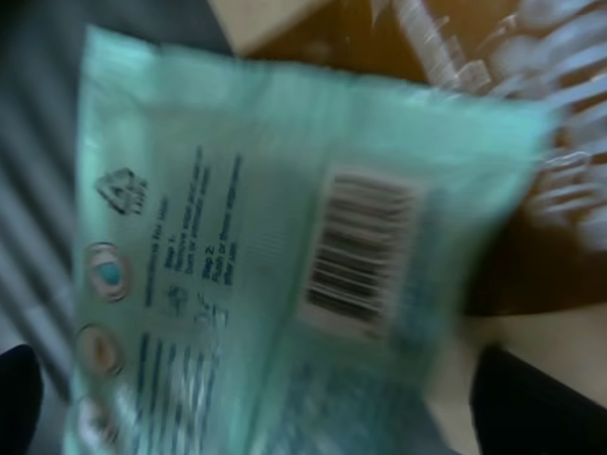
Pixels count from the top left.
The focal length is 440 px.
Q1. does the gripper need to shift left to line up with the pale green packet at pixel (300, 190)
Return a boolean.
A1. False

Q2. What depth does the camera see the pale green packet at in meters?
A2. 0.084 m

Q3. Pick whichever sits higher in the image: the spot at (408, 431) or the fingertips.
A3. The fingertips

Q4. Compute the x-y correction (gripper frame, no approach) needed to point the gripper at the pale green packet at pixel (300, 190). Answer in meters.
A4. 0.011 m right, 0.040 m up

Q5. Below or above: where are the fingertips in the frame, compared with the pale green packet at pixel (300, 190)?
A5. Below

